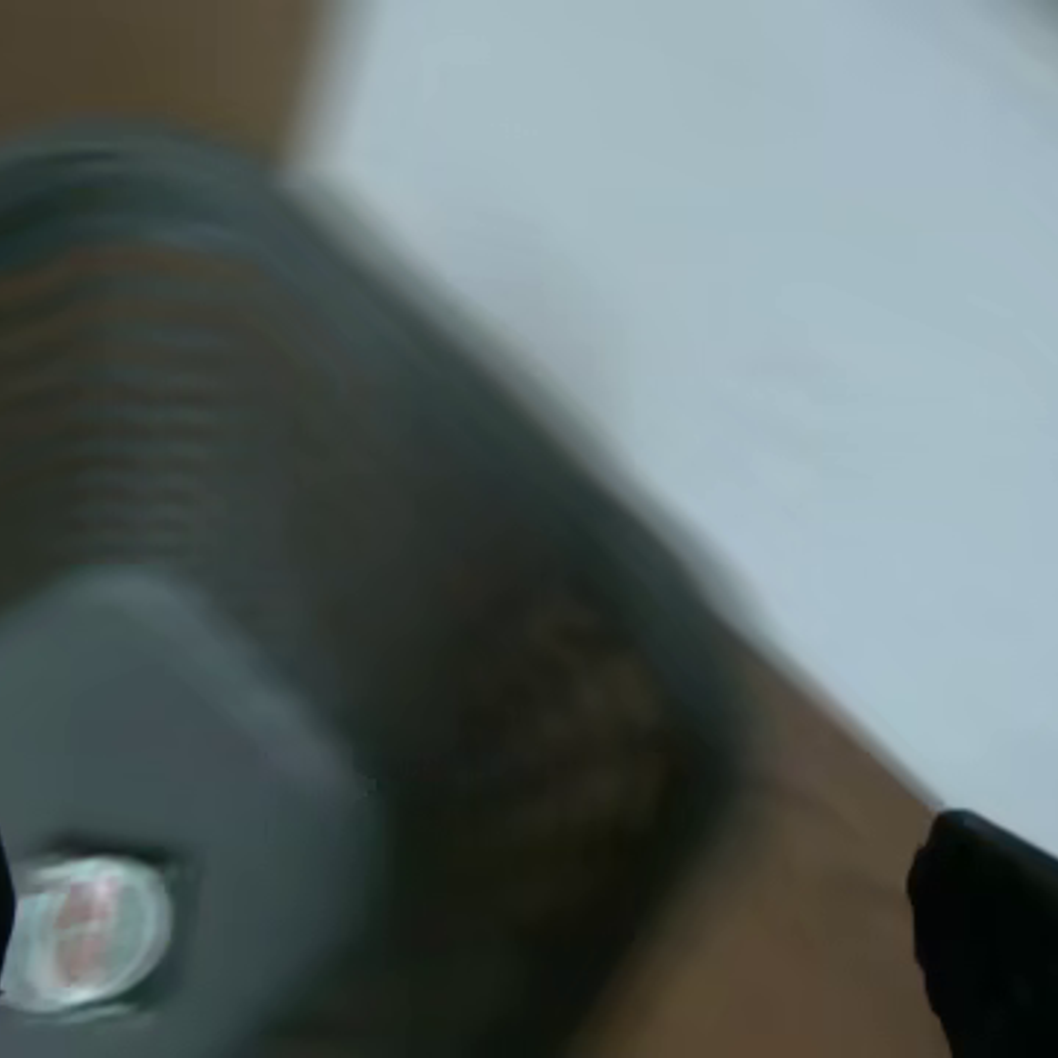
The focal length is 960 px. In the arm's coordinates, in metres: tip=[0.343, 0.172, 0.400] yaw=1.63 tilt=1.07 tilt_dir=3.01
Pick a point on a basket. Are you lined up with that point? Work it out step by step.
Basket: pixel (39, 518)
Going straight down, the gripper lands: below the picture
Offset right in the picture ≈ -0.087 m
Offset up in the picture ≈ 0.219 m
Picture right, in the arm's axes = (cos(yaw), sin(yaw)) = (cos(1.63), sin(1.63)) = (-0.059, 0.998)
Picture up, in the arm's axes = (-sin(yaw), cos(yaw)) = (-0.998, -0.059)
Move = offset right × picture right + offset up × picture up = -0.087 × (-0.059, 0.998) + 0.219 × (-0.998, -0.059) = (-0.213, -0.100) m
New position = tip + move = (0.343, 0.172) + (-0.213, -0.100) = (0.130, 0.072) m
Length of the move = √((-0.213)² + (-0.100)²) = 0.235 m
Lined up (within 0.02 m)? 0.235 ≥ 0.02, so no
